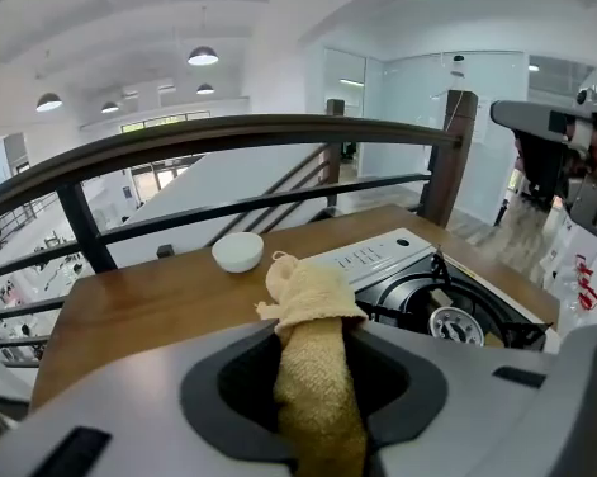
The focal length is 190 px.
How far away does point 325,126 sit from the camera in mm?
481

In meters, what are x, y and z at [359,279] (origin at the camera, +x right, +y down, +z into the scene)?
(0.079, 0.054, 0.240)

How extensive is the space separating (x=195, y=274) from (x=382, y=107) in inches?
169.42

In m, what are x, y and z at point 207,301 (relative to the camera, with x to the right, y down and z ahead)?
(-0.161, 0.112, 0.315)

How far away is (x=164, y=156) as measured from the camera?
0.370 meters

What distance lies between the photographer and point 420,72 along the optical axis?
7.095 feet

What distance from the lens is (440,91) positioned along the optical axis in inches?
79.79

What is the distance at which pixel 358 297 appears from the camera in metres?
0.215

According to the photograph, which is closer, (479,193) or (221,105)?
(479,193)

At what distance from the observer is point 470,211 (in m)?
2.232

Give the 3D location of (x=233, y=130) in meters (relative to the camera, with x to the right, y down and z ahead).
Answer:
(-0.154, -0.252, 0.397)

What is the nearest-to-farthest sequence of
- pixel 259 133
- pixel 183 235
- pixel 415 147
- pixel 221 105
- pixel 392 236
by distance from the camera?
pixel 392 236
pixel 259 133
pixel 183 235
pixel 415 147
pixel 221 105

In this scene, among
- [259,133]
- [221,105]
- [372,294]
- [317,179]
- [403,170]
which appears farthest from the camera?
[221,105]

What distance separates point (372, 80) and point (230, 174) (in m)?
3.297

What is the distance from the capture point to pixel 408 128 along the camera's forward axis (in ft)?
1.976

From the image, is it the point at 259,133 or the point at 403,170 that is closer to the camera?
the point at 259,133

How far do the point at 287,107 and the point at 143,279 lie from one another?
3.800 metres

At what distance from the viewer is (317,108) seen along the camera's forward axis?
2725 millimetres

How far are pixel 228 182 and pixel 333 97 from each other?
2602 millimetres

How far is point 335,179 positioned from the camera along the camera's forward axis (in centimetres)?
225.7

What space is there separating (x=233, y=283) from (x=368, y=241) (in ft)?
0.843

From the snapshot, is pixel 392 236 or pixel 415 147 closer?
pixel 392 236

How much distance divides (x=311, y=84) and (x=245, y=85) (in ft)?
11.156
